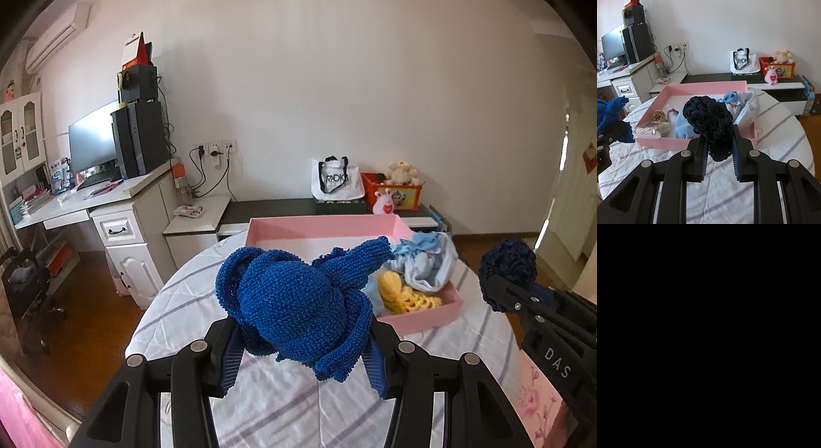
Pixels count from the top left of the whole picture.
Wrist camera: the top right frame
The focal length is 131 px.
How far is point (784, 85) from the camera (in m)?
1.147
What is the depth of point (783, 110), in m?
0.364
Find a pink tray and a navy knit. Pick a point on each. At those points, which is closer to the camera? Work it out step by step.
Pink tray: pixel (699, 87), depth ≈ 46.6 cm
Navy knit: pixel (710, 120), depth ≈ 9.5 cm
Compare the depths: 9.5 < 46.6
Closer: navy knit
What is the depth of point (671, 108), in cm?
42.3
